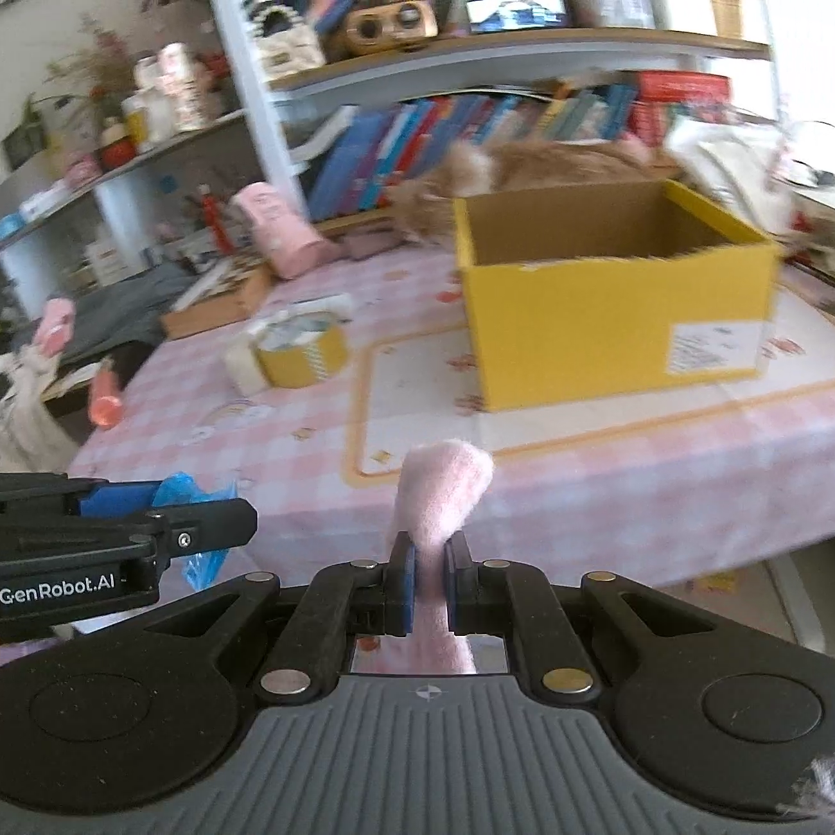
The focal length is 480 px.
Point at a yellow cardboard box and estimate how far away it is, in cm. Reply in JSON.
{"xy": [610, 288], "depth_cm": 29.2}
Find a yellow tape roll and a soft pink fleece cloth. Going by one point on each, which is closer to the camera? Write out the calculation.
Yellow tape roll: pixel (300, 352), depth ≈ 43.5 cm
Soft pink fleece cloth: pixel (442, 482), depth ≈ 13.3 cm
Depths: 13.3 < 43.5
Closer: soft pink fleece cloth
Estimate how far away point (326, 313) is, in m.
0.485
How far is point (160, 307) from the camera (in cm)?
68.2
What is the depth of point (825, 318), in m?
0.369
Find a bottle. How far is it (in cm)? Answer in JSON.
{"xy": [104, 395], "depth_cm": 48.2}
